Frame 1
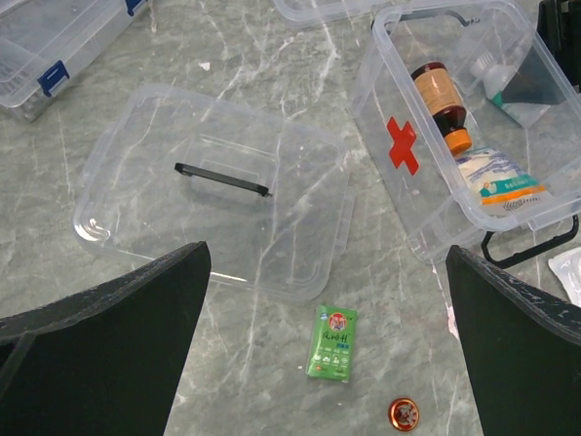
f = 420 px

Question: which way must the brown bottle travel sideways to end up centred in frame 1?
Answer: left

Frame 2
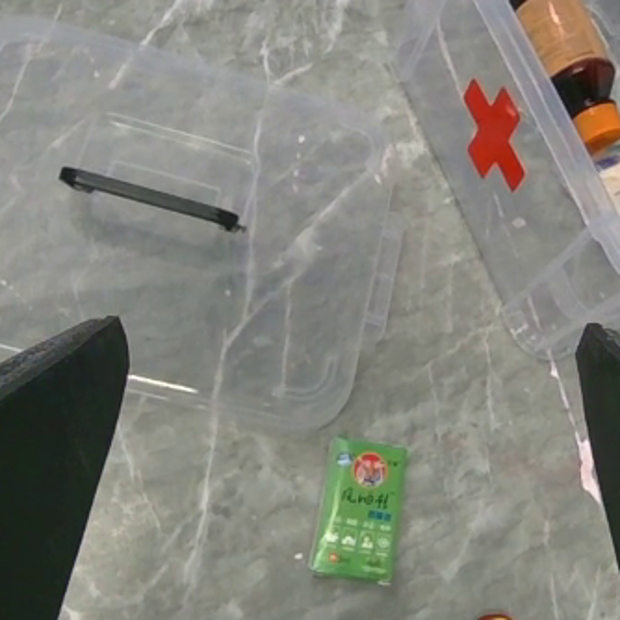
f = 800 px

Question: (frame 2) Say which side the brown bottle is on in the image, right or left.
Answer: right

